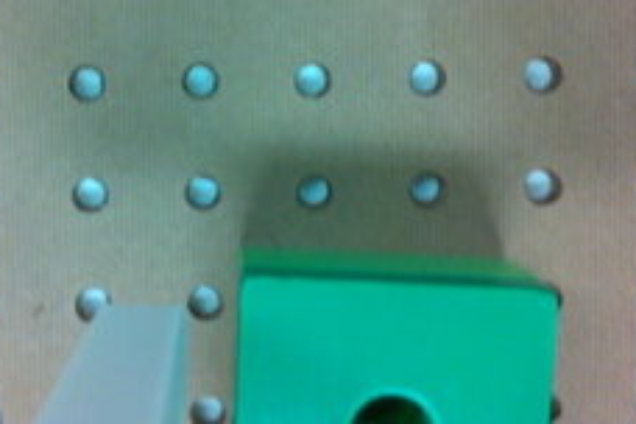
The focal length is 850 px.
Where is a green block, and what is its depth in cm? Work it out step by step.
Position in the image: (366, 350)
Edges: (241, 346), (553, 360)
Apparent size = √((553 − 241)² + (360 − 346)²) = 312 px
Physical size ≈ 5.9 cm
Depth = focal length × physical size ÷ apparent size = 850 × 5.9 ÷ 312 = 16.1 cm
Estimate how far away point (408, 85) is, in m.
0.190
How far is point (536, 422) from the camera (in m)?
0.163
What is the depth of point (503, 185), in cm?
19.1
